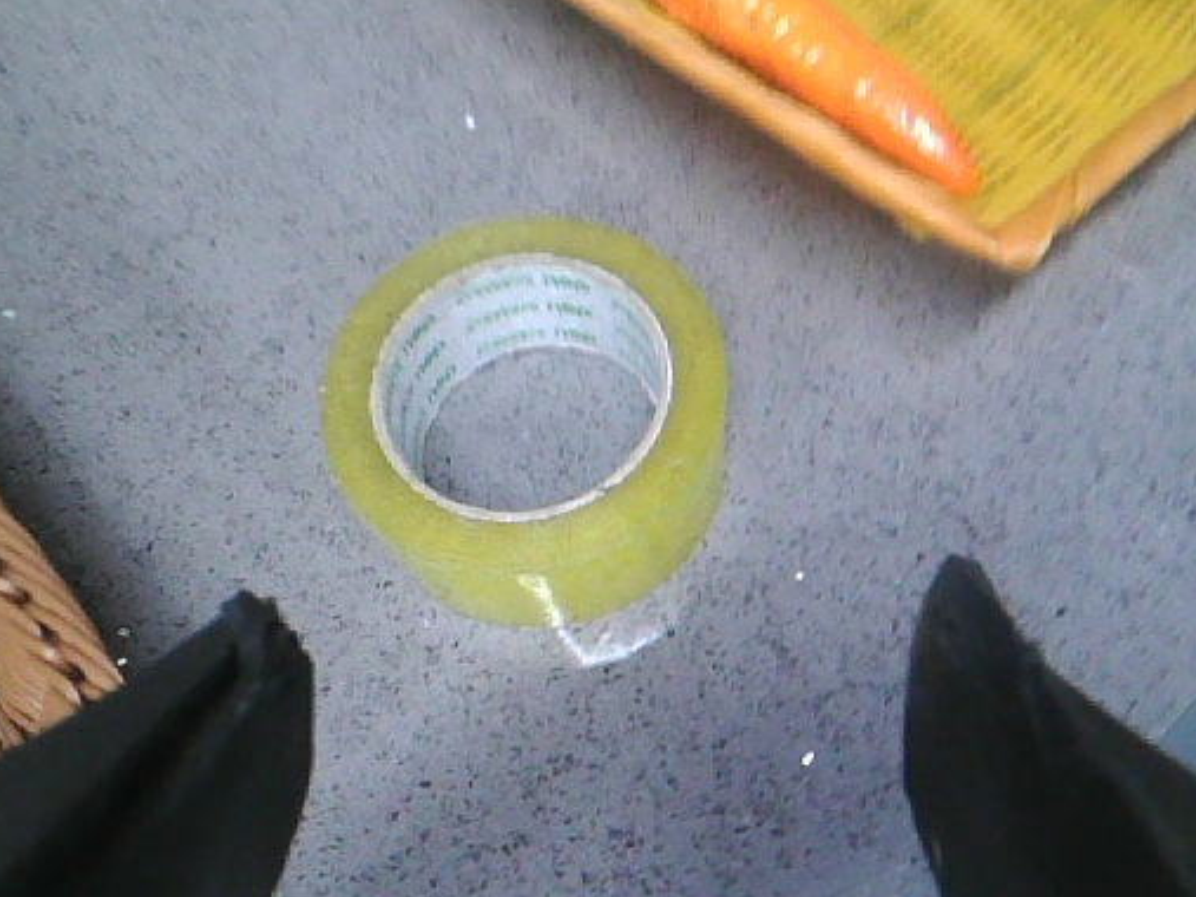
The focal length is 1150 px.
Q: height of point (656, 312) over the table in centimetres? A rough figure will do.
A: 5 centimeters
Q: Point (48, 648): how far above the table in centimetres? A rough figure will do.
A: 7 centimeters
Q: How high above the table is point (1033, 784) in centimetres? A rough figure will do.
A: 22 centimeters
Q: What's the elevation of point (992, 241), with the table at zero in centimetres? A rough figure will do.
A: 7 centimeters
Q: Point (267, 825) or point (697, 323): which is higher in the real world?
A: point (267, 825)
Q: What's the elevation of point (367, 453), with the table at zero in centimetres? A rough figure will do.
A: 5 centimeters
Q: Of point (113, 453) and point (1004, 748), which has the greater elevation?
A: point (1004, 748)
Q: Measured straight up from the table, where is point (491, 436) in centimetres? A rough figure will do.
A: 0 centimeters
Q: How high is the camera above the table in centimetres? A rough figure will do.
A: 32 centimeters
